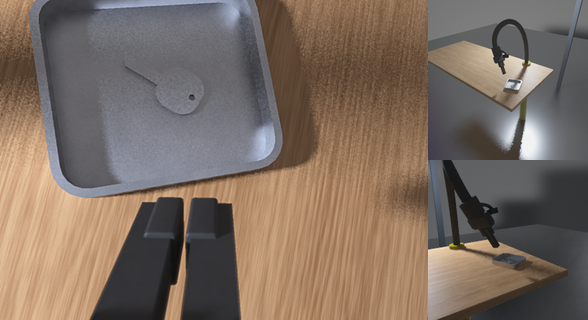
In this image, is the tray located at [122, 106] over 400 millimeters away from the camera?
Nope.
So how far away from us is the key located at [171, 86] in this picture (mm)?
224 millimeters.
Determine the additional camera distance of the surface at [262, 20] over the surface at [6, 51]. Report lengths in mm.
39 millimeters.
Say the depth of the surface at [101, 11]. Report lengths in mm.
224 millimeters.
Is the surface at [426, 258] located more distant from the camera compared to the surface at [26, 317]?
Yep.
Check whether the surface at [55, 230] lies at a greater depth than the surface at [286, 111].
Nope.
Distance from the tray located at [122, 106] to the surface at [286, 111] (mm)?
106 millimeters.
